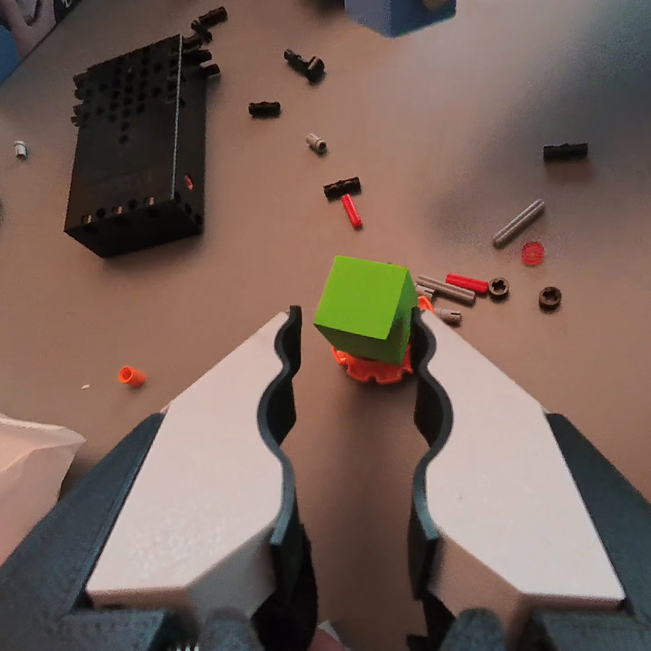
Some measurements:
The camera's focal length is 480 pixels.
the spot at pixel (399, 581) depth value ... 5.8 inches
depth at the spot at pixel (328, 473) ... 6.7 inches
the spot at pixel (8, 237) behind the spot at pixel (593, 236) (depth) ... 4.2 inches
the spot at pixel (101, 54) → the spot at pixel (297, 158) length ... 6.8 inches
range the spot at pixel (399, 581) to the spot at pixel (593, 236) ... 5.5 inches
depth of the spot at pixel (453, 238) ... 7.5 inches
